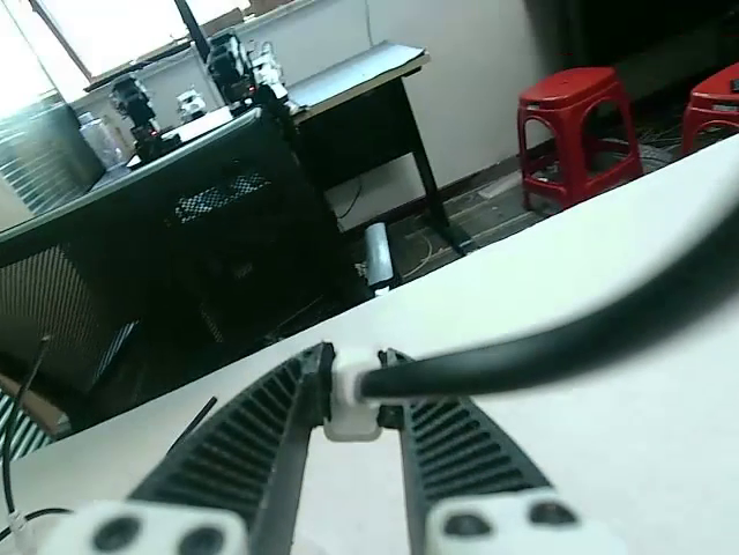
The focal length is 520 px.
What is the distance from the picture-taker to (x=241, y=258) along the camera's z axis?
0.579 m

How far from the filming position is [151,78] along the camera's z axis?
1.717 meters

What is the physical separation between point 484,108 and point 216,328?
1.608 m

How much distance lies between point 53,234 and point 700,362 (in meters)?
0.513

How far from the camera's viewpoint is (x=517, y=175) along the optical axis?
2.067 meters

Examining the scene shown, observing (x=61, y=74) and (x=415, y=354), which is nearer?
(x=415, y=354)

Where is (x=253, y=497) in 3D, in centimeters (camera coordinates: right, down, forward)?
(-2.0, 3.4, 8.2)

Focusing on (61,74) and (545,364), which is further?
(61,74)

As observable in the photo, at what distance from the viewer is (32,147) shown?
1446 mm

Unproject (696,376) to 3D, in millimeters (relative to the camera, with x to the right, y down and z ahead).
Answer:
(179, 56, 295)

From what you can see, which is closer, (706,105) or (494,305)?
(494,305)

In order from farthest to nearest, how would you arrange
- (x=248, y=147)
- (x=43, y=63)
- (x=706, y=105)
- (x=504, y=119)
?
(x=504, y=119), (x=43, y=63), (x=706, y=105), (x=248, y=147)

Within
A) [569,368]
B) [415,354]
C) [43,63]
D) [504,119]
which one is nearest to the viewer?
[569,368]

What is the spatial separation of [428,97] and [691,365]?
175.0 cm

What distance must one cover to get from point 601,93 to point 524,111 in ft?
0.722

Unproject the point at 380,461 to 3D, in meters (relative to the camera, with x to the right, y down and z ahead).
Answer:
(0.000, 0.116, 0.329)

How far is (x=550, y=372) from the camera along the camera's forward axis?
0.068 metres

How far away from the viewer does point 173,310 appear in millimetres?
606

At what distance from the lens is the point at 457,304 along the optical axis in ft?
1.423

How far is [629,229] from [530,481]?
15.69 inches

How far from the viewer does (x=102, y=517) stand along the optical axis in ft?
0.231

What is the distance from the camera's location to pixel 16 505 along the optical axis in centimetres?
43.1

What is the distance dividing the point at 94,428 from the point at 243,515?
485 millimetres
